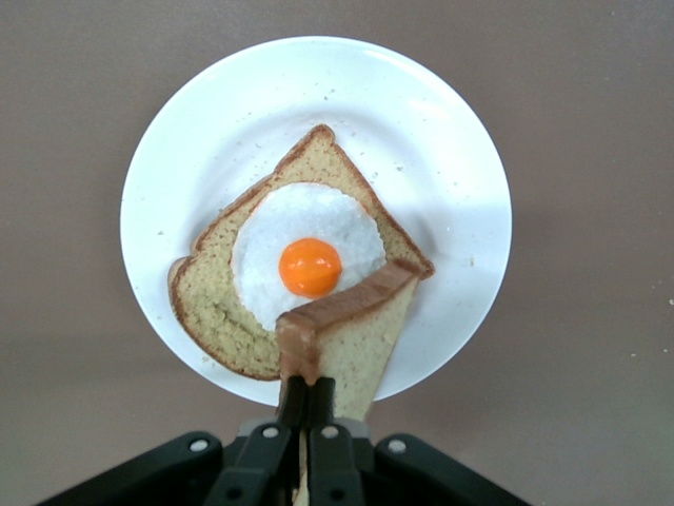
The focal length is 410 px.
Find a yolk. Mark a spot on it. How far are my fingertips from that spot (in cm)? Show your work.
Where the fingertips would meet: pixel (312, 403), depth ≈ 16.4 cm
Yolk: pixel (310, 268), depth ≈ 22.0 cm
Forward = object depth - fingertip depth = 22.0 - 16.4 = 5.6 cm
Right of the fingertips ≈ -0.5 cm
Down from the fingertips ≈ -5.3 cm
Total distance = √(forward² + right² + down²) = √(5.6² + (-0.5)² + (-5.3)²) = 7.7 cm
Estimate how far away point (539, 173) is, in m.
0.267
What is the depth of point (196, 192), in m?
0.232
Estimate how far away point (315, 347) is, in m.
0.144
